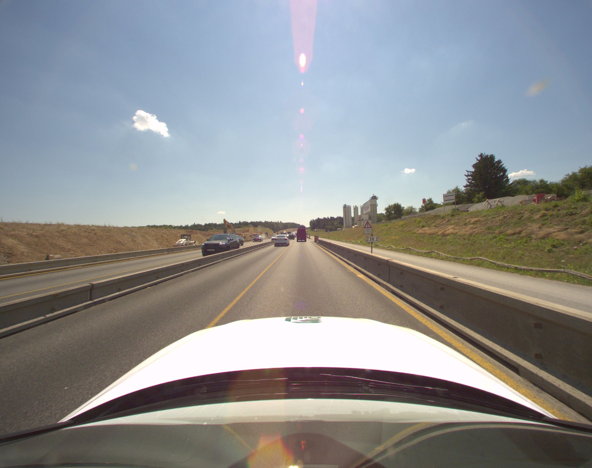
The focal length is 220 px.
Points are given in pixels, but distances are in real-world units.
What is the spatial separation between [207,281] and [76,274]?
23.1ft

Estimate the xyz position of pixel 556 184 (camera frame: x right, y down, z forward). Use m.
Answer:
(77.12, -14.21, 66.72)

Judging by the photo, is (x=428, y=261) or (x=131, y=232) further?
(x=131, y=232)

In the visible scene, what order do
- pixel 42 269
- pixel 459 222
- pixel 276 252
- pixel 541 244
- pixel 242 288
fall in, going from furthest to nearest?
pixel 459 222
pixel 276 252
pixel 541 244
pixel 42 269
pixel 242 288

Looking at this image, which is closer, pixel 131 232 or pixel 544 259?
pixel 544 259

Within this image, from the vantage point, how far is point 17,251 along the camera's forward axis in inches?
1134

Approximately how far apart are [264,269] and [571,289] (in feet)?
30.9

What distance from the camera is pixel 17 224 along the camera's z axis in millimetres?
33626

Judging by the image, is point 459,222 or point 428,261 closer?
point 428,261

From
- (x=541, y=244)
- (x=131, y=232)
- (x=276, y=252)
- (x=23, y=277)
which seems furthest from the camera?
(x=131, y=232)

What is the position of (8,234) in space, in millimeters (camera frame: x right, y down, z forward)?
(-40304, 242, 30603)

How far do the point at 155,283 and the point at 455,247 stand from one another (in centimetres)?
1948

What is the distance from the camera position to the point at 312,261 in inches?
478

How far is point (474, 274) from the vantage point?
793 cm

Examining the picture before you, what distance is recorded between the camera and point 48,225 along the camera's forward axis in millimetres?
38028

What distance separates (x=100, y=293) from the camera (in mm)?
5155

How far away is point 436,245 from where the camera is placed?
1967 centimetres

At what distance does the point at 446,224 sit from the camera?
924 inches

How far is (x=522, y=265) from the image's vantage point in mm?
10253

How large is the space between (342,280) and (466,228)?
1827 cm

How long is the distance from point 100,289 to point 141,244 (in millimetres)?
55785

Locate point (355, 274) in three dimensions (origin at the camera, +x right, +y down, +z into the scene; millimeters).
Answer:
(2093, 1535, 8305)

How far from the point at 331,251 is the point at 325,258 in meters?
4.03
